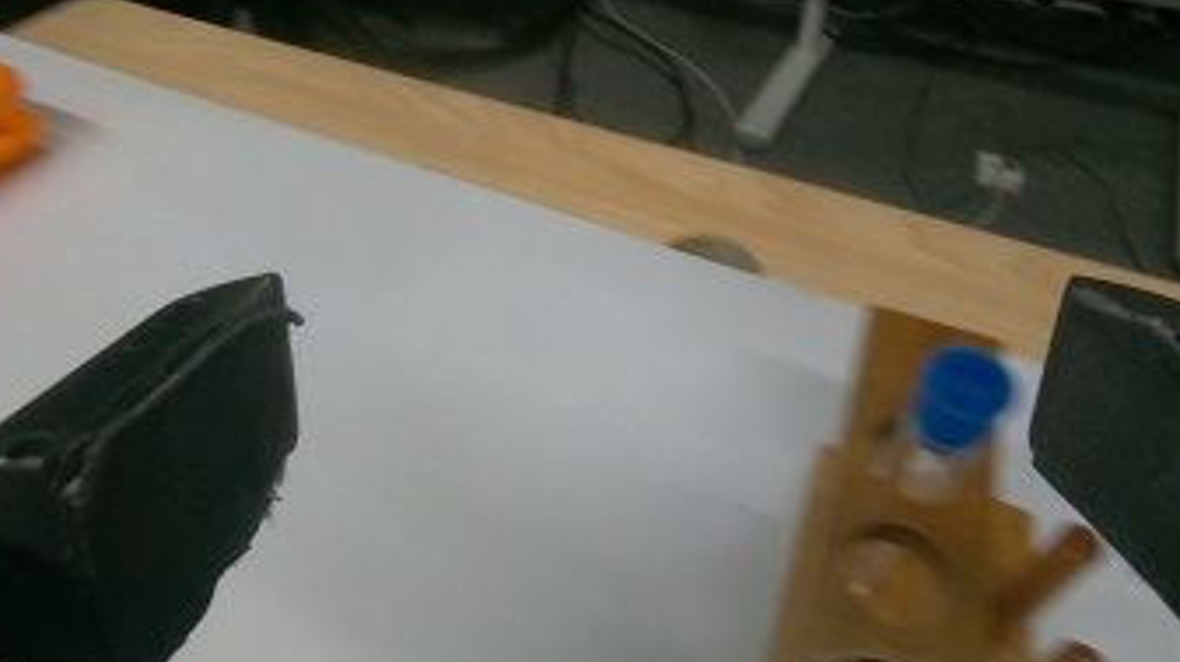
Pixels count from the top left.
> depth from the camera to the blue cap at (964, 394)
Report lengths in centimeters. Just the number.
14.3
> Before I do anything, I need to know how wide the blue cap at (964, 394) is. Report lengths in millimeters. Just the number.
16
